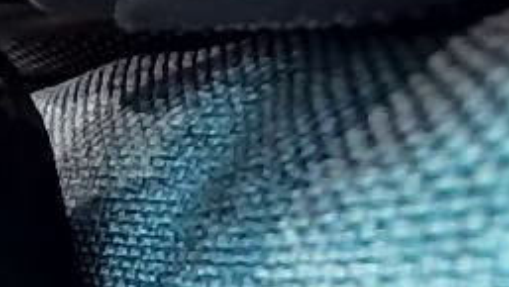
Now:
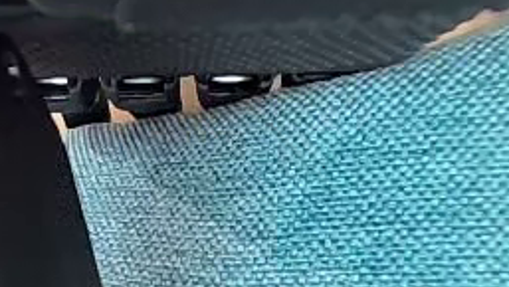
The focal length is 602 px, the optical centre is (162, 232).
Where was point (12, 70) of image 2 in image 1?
on the gripper
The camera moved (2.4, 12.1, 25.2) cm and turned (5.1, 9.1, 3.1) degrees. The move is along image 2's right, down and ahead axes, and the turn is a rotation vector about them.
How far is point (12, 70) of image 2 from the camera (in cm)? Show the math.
Same point in image 1: it moves with the camera, so can't triangulate
Depth by eye ≈ 5.4 cm
